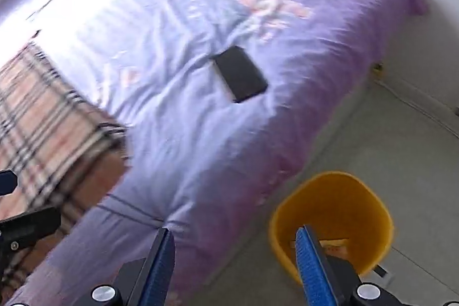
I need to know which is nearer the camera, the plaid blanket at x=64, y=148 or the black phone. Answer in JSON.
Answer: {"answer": "plaid blanket"}
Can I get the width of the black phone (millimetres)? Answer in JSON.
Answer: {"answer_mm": 73}
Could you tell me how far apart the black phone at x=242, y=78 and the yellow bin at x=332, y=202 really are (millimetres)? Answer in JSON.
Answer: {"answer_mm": 351}
